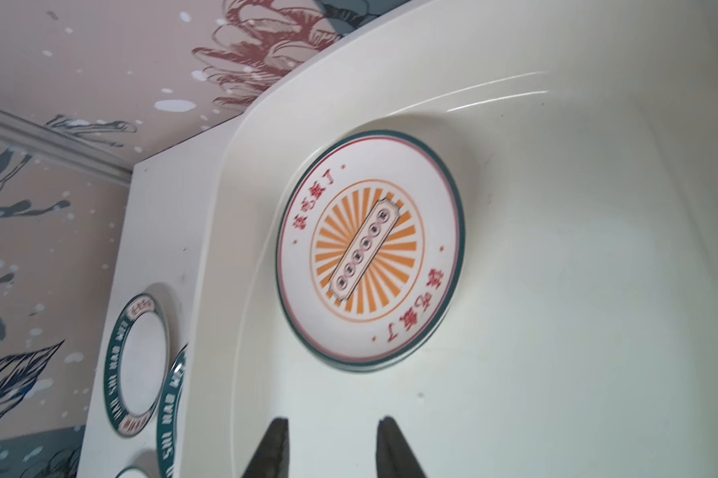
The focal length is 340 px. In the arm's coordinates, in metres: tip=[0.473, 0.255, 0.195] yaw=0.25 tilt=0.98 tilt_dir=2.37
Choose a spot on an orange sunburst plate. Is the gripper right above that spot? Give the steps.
Orange sunburst plate: at (368, 251)
Where the gripper would land: (487, 391)
Error right in the picture: about -0.072 m
Error up in the picture: about 0.098 m
Picture right, in the arm's axes = (cos(yaw), sin(yaw)) = (cos(0.25), sin(0.25)) = (0.969, 0.247)
Picture up, in the arm's axes = (-sin(yaw), cos(yaw)) = (-0.247, 0.969)
Move = error right * picture right + error up * picture up = -0.072 * (0.969, 0.247) + 0.098 * (-0.247, 0.969) = (-0.094, 0.077) m
New position = tip + move = (0.473, 0.255) + (-0.094, 0.077) = (0.379, 0.332) m
Distance to move = sqrt((-0.094)^2 + 0.077^2) = 0.122 m
Lined up (within 0.02 m)? 0.122 >= 0.02, so no
